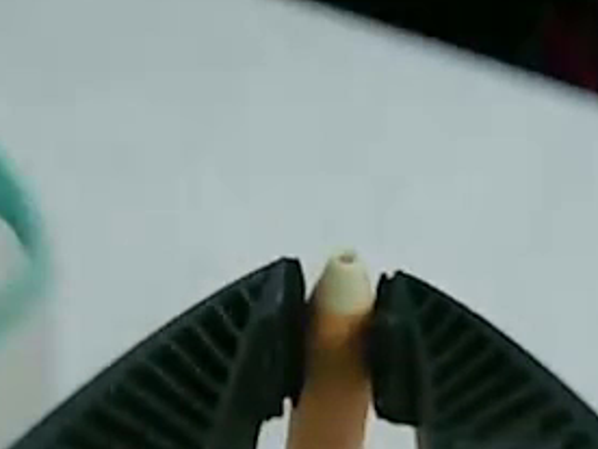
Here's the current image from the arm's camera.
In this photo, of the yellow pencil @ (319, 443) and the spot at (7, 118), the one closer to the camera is the yellow pencil @ (319, 443).
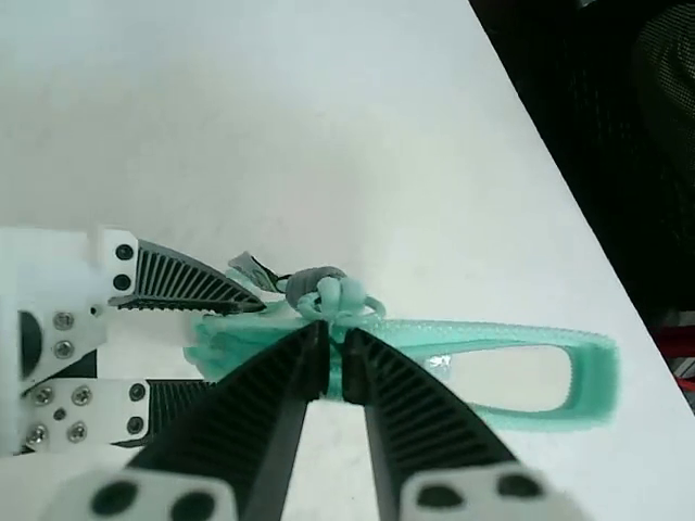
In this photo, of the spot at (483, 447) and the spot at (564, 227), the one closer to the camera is the spot at (483, 447).
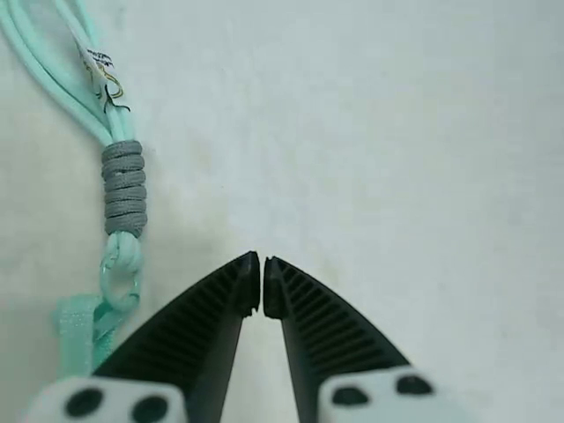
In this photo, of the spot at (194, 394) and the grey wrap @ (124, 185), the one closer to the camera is the spot at (194, 394).
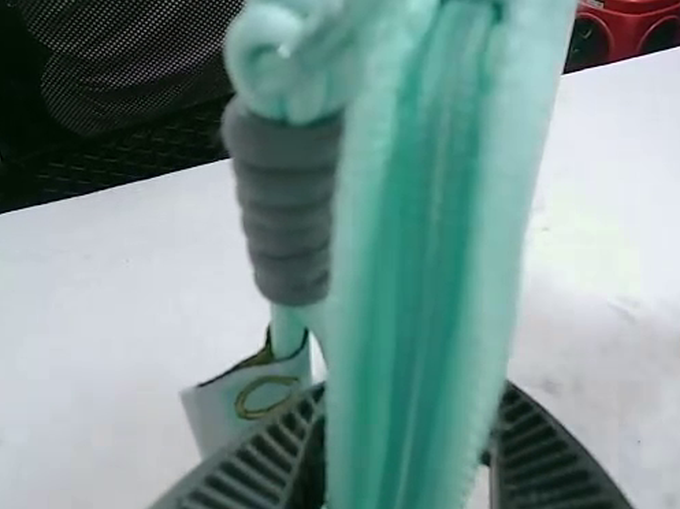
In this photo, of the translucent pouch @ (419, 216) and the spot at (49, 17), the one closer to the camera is the translucent pouch @ (419, 216).
